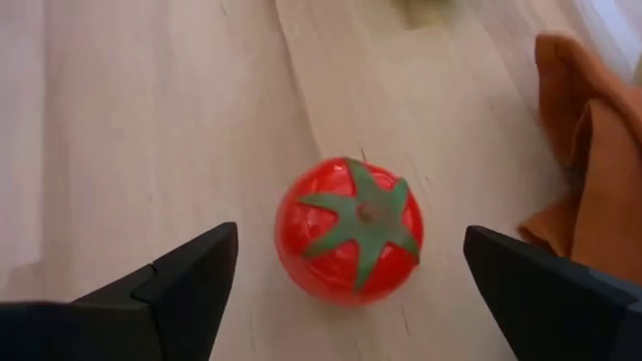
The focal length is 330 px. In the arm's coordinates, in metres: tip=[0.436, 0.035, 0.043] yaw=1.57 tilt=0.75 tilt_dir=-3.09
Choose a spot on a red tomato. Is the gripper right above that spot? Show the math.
Red tomato: pixel (349, 231)
Spot straight below the gripper: (350, 239)
Gap right in the picture ≈ -0.001 m
Gap up in the picture ≈ 0.001 m
Picture right, in the arm's axes = (cos(yaw), sin(yaw)) = (cos(1.57), sin(1.57)) = (0.001, 1.000)
Picture up, in the arm's axes = (-sin(yaw), cos(yaw)) = (-1.000, 0.001)
Move = gap right × picture right + gap up × picture up = -0.001 × (0.001, 1.000) + 0.001 × (-1.000, 0.001) = (-0.001, -0.001) m
Goal = tip + move = (0.436, 0.035) + (-0.001, -0.001) = (0.435, 0.034) m
Length of the move = √((-0.001)² + (-0.001)²) = 0.001 m
Lined up (within 0.02 m)? 0.001 < 0.02, so yes
